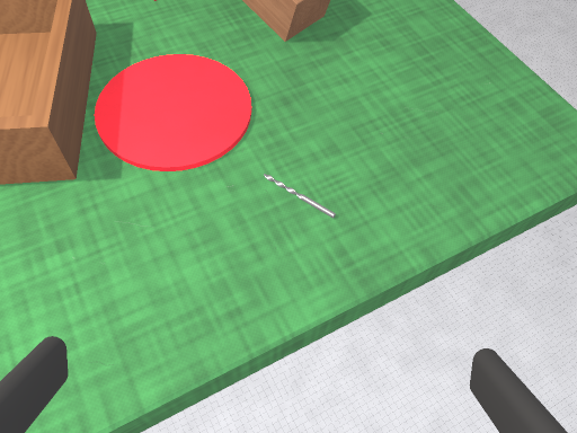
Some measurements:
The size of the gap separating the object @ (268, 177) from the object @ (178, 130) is 2.8 centimeters.
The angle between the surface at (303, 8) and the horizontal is 76 degrees.
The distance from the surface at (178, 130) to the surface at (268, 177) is 6.5 centimeters.
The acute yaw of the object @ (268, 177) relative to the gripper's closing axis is 34 degrees.
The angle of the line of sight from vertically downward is 32 degrees.
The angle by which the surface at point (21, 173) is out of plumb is 0 degrees.
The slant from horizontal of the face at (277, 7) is 90 degrees.
